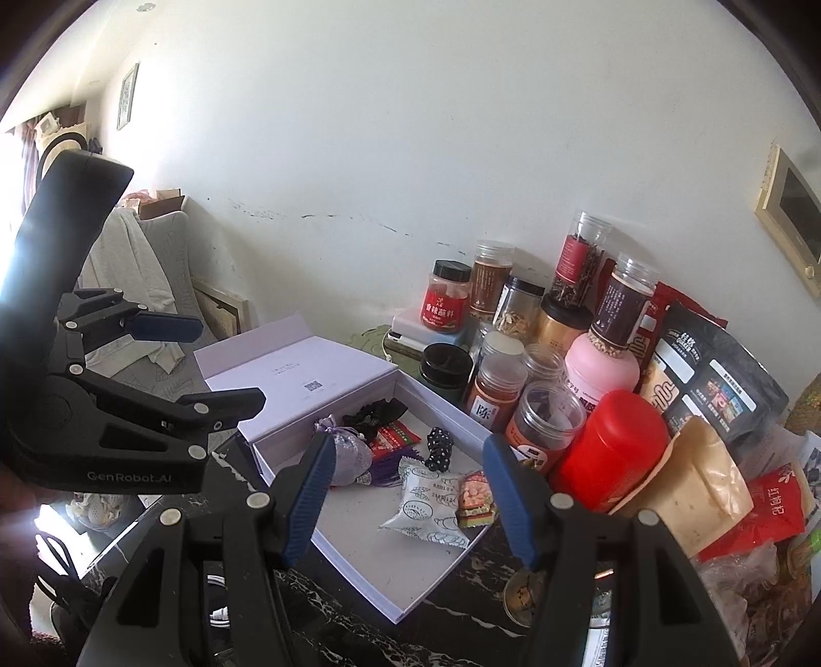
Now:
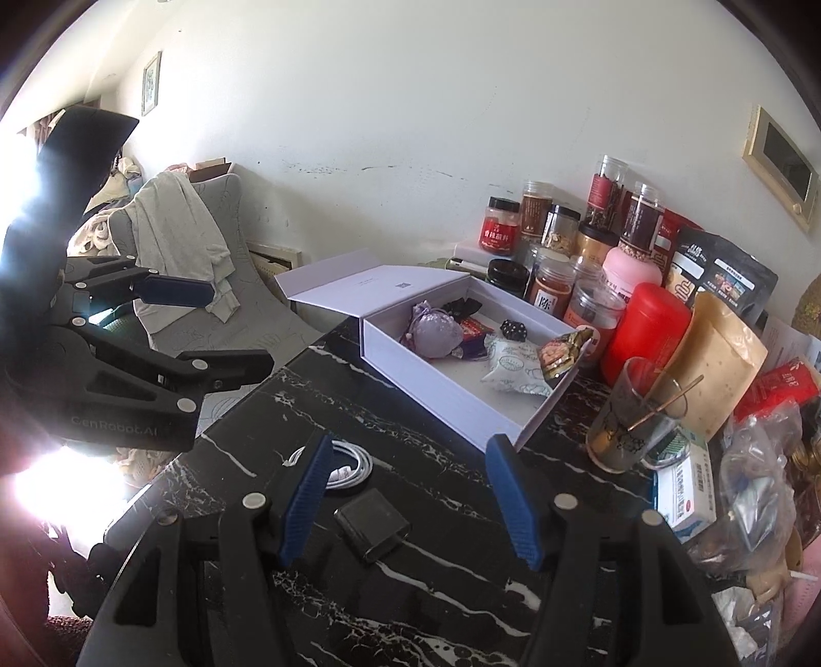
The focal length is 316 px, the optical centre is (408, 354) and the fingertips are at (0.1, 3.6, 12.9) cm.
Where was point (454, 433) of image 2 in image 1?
[345, 581]
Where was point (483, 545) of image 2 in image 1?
out of view
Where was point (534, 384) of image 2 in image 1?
[445, 533]
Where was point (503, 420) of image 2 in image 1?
[382, 599]
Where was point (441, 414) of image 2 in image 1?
[332, 560]
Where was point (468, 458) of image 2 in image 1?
[356, 611]
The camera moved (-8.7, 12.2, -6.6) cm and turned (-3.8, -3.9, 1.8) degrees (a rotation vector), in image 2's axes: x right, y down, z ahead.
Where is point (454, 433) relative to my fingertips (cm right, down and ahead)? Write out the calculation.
Match in image 1: (345, 581)
Lens distortion: too large to triangulate
Estimated depth ≈ 33.1 cm
Right of the camera ≈ 5.0 cm
Down from the camera ≈ 8.5 cm
From the fingertips = (right, down, depth) − fingertips = (5.0, 8.5, 33.1) − (0.1, 3.6, 12.9) = (4.9, 4.9, 20.2) cm
Would closing now pinch that exact spot? no
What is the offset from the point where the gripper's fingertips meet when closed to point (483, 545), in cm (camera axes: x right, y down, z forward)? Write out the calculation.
Match in image 1: out of view, so can't triangulate
Estimated depth ≈ 23.3 cm
Right of the camera ≈ 6.5 cm
Down from the camera ≈ 16.6 cm
From the fingertips = (right, down, depth) − fingertips = (6.5, 16.6, 23.3) − (0.1, 3.6, 12.9) = (6.4, 13.0, 10.4) cm
Would closing now pinch that exact spot? no
